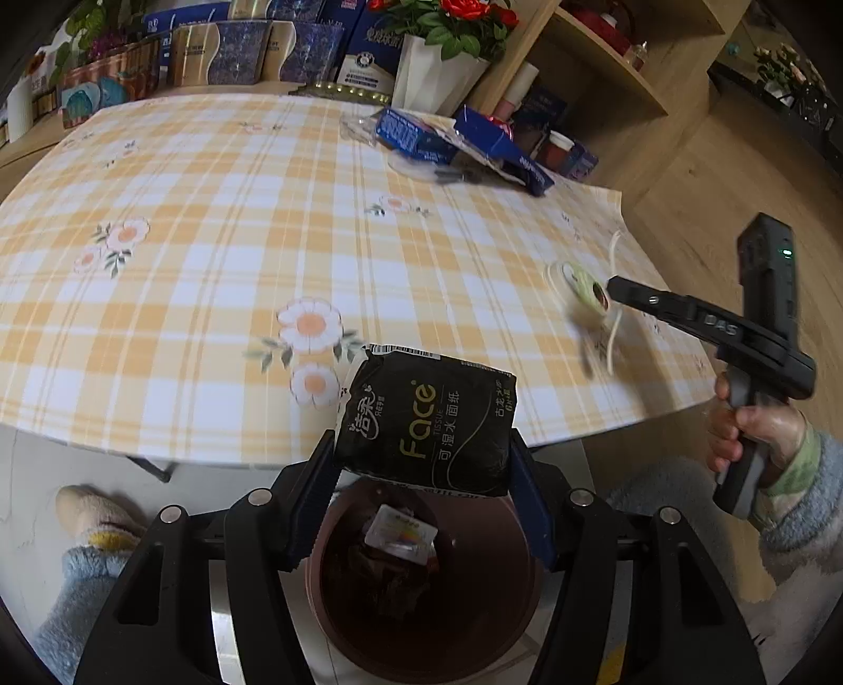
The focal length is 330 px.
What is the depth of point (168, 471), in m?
0.458
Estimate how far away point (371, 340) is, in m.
0.194
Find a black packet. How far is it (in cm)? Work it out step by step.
Location: (422, 419)
Edges: (340, 402), (508, 439)
Size in the image = sqrt((508 - 340)^2 + (439 - 402)^2) = 172 px
Real size ≈ 5.8 cm
Distance = focal length * real size / size in the image = 330 * 5.8 / 172 = 11.1 cm
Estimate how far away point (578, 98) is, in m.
0.707
